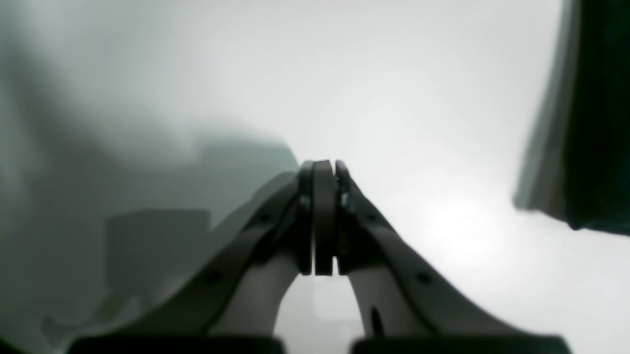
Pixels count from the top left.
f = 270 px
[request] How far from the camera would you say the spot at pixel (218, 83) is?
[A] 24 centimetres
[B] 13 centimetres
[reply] [B]
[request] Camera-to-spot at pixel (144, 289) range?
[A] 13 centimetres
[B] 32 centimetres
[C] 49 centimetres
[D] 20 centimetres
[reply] [A]
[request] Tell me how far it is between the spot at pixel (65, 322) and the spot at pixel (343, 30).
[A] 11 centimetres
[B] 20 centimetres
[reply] [B]
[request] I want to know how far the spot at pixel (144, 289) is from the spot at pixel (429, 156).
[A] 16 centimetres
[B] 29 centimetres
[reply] [A]
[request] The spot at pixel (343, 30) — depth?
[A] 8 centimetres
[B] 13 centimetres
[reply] [B]
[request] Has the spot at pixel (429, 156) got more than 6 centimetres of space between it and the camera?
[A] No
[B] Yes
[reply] [B]
